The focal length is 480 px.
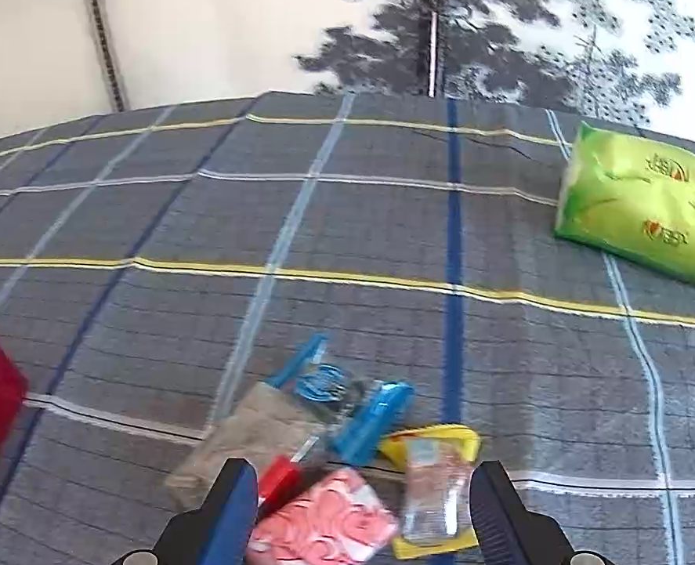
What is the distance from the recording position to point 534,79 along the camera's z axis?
0.580 m

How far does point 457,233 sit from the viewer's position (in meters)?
0.301

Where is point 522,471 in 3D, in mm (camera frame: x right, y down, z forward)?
(73, 77, 180)

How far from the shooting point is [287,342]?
24.1 cm

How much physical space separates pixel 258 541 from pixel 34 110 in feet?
2.940

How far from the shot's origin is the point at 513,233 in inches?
11.76

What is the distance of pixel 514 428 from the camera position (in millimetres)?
197

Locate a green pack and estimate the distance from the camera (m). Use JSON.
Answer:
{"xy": [657, 215], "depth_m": 0.249}

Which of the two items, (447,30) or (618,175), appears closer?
(618,175)

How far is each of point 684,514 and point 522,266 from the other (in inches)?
6.58

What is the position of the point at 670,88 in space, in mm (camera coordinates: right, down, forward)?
(463, -303, 551)

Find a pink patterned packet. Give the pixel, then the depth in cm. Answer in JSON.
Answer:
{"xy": [324, 536], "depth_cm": 14.4}

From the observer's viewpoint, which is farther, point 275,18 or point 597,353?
point 275,18

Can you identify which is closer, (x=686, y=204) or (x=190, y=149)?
(x=686, y=204)

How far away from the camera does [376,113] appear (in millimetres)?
449

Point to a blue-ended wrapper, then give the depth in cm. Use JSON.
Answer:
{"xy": [352, 395], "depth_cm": 19.5}

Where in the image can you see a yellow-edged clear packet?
(434, 493)

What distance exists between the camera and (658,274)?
268 millimetres

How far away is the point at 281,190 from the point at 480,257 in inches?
6.04

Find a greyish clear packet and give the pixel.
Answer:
[250,442]

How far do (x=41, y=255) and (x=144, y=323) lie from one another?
0.143 m

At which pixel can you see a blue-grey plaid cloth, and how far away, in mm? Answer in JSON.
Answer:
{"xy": [595, 363], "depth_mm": 220}

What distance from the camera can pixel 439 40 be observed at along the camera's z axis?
0.559 m
